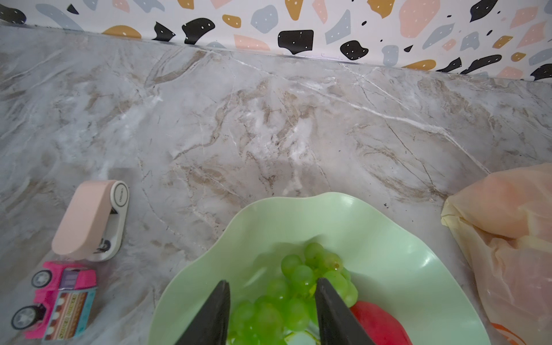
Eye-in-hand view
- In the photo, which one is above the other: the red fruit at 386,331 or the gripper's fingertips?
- In the photo, the gripper's fingertips are above the red fruit at 386,331.
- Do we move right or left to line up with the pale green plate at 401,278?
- That's right.
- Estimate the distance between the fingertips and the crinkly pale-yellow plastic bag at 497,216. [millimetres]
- About 245 millimetres.
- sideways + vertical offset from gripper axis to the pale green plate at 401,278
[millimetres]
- It's 105 millimetres to the right and 50 millimetres down in the gripper's frame.
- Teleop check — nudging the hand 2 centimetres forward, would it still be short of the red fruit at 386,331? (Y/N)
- N.
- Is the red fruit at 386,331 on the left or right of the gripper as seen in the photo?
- For the red fruit at 386,331, it's right.
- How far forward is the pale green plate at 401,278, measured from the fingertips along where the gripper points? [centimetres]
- About 4.4 centimetres along the axis.
